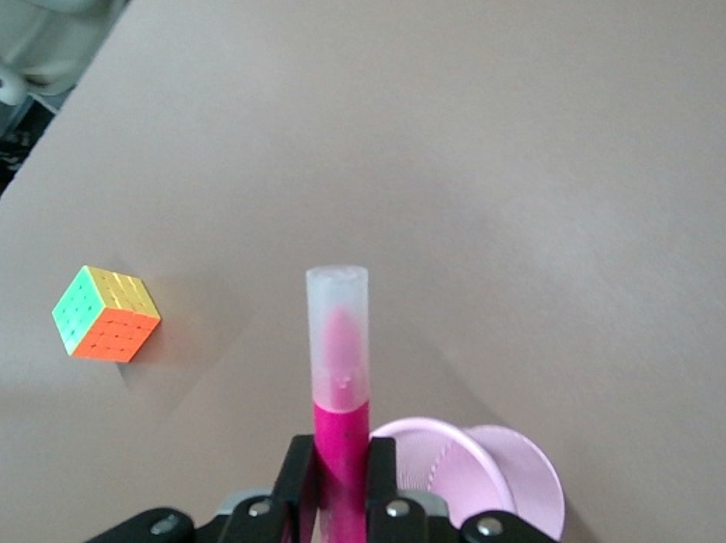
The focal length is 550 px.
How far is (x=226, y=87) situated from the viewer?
1.774 feet

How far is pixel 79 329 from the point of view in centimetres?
47.6

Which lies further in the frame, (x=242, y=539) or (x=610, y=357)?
(x=610, y=357)

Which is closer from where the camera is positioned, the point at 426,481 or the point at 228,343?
the point at 426,481

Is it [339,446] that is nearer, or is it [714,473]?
[339,446]

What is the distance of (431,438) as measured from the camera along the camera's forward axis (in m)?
0.301

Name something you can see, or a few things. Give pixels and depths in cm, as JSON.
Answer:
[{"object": "pink marker", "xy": [340, 421], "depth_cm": 14.1}]

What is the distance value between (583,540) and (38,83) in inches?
63.75

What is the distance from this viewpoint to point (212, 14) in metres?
0.582

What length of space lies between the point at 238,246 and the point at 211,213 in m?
0.053

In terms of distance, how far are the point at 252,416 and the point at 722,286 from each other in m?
0.330

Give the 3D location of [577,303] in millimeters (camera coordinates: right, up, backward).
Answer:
(125, -19, -313)

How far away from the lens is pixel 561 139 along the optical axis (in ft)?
1.122

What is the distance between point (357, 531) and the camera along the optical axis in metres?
0.150

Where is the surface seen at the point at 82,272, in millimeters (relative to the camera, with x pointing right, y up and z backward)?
(-253, -2, -495)

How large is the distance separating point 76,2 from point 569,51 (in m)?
1.323

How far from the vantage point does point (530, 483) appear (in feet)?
0.978

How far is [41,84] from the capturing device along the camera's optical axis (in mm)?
1440
